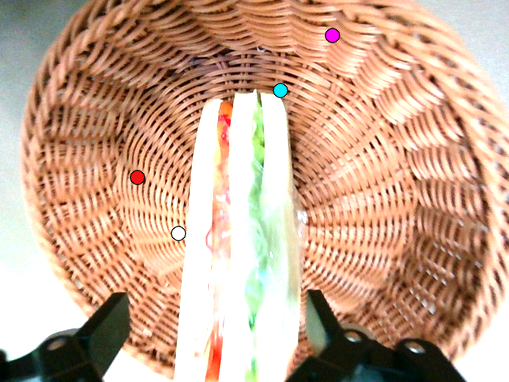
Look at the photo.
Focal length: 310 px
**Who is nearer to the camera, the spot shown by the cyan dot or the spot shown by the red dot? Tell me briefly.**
The spot shown by the cyan dot is in front.

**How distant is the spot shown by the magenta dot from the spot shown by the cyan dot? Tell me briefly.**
Around 45 millimeters.

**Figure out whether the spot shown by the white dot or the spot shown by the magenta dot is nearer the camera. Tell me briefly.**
Should be the spot shown by the magenta dot.

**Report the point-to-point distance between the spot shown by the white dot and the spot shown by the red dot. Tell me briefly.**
About 53 millimeters.

